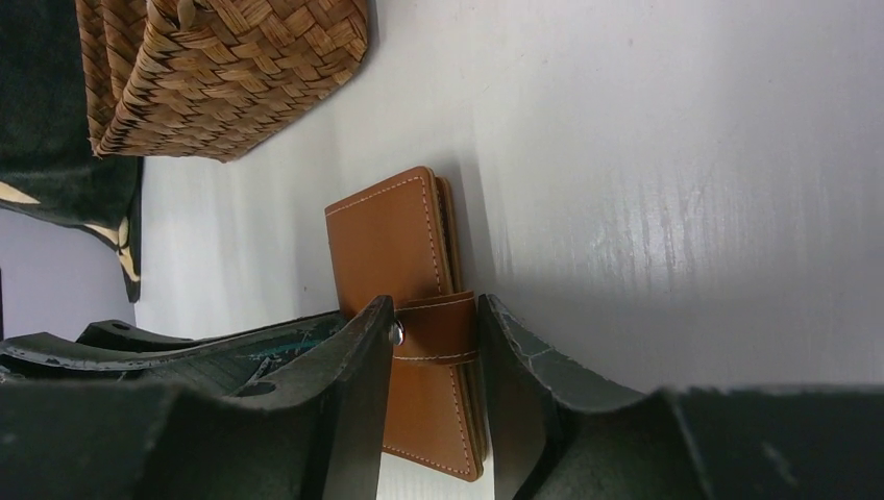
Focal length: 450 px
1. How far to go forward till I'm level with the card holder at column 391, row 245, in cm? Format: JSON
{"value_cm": 2.7}
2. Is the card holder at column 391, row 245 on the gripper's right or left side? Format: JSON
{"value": "left"}
